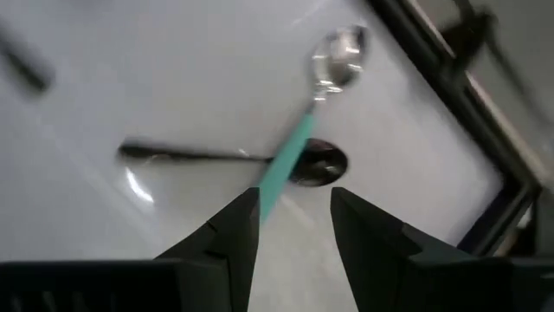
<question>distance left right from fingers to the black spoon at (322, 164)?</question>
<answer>Roughly 2.7 centimetres right for the black spoon at (322, 164).</answer>
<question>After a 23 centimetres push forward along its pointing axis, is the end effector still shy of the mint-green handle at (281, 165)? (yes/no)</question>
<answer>no</answer>
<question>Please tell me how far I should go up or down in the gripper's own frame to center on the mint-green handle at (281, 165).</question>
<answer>The up/down move of the end effector in its own frame that lines it up with the mint-green handle at (281, 165) is 3.3 centimetres down.</answer>
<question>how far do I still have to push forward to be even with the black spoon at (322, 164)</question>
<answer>12.0 centimetres or so.</answer>
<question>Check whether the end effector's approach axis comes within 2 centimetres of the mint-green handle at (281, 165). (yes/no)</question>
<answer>no</answer>
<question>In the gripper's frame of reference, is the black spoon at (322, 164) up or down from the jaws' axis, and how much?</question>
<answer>For the arm to point straight at the black spoon at (322, 164), its up/down shift in gripper coordinates is 3.2 centimetres down.</answer>
